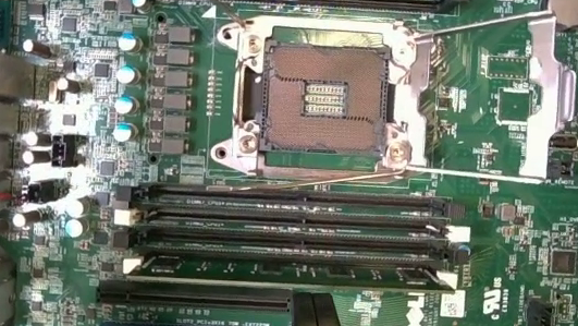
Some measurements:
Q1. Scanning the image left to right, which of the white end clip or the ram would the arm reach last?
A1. the white end clip

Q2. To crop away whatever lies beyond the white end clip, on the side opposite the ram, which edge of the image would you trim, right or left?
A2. right

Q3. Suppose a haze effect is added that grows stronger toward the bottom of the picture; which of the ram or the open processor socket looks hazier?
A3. the ram

